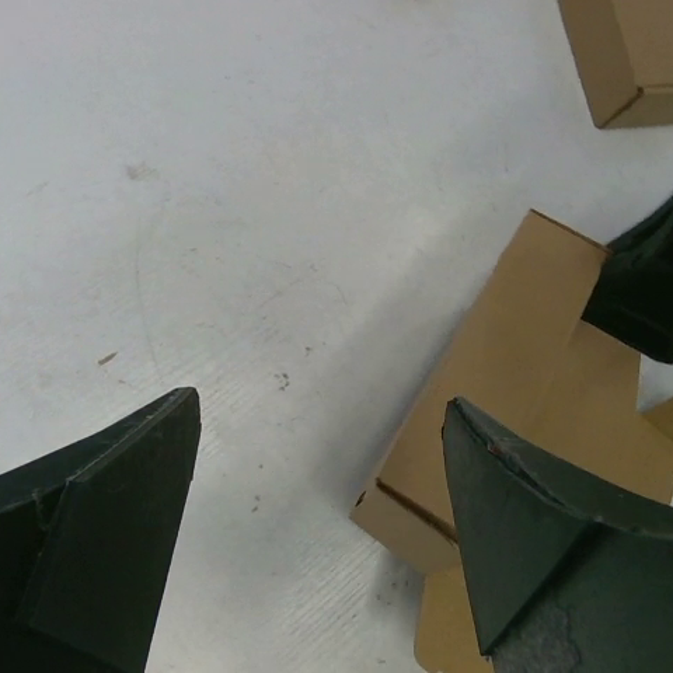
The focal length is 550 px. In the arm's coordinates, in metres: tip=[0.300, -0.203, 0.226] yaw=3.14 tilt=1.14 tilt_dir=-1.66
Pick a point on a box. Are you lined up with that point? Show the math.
Box: at (654, 62)
Going straight down, the gripper lands at: (273, 447)
Error right in the picture ≈ 0.269 m
Error up in the picture ≈ 0.285 m
Picture right, in the arm's axes = (cos(yaw), sin(yaw)) = (cos(3.14), sin(3.14)) = (-1.000, 0.002)
Picture up, in the arm's axes = (-sin(yaw), cos(yaw)) = (-0.002, -1.000)
Move = error right * picture right + error up * picture up = 0.269 * (-1.000, 0.002) + 0.285 * (-0.002, -1.000) = (-0.270, -0.284) m
Goal = tip + move = (0.300, -0.203) + (-0.270, -0.284) = (0.030, -0.487) m
Length of the move = sqrt((-0.270)^2 + (-0.284)^2) = 0.392 m
Lined up (within 0.02 m)? 0.392 >= 0.02, so no
